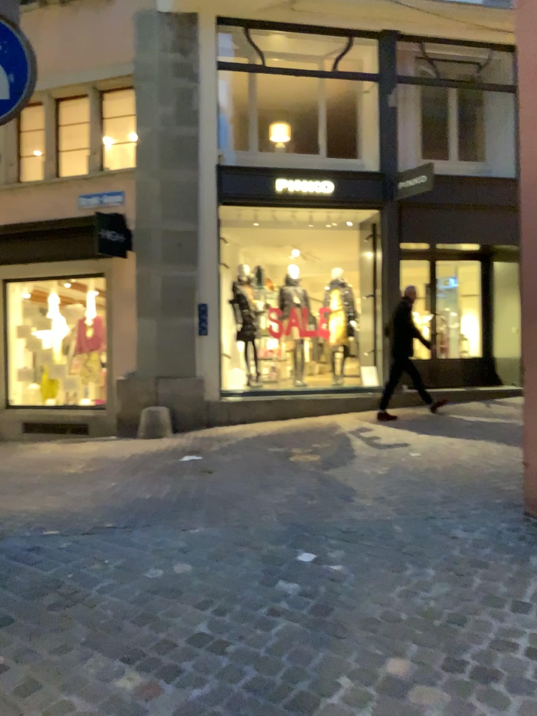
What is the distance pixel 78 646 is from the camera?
226cm

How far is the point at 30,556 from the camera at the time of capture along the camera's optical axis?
124 inches

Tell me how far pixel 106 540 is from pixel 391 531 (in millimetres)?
1576

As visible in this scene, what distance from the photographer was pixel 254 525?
136 inches

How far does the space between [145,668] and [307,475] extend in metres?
2.63

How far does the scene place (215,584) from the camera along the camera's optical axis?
267 cm

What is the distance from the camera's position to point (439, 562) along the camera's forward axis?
9.24 feet

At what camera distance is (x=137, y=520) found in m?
3.70

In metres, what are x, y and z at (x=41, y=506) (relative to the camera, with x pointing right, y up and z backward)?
(-1.55, -1.07, -4.15)

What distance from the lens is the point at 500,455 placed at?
14.6 ft

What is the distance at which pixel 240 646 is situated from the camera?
2.17 metres

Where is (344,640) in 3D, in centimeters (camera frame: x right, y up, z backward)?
(27, -104, -216)

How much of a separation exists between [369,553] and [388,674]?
101 cm

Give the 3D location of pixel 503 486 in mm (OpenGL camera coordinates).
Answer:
(1500, -867, -3834)

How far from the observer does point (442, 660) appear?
202 centimetres
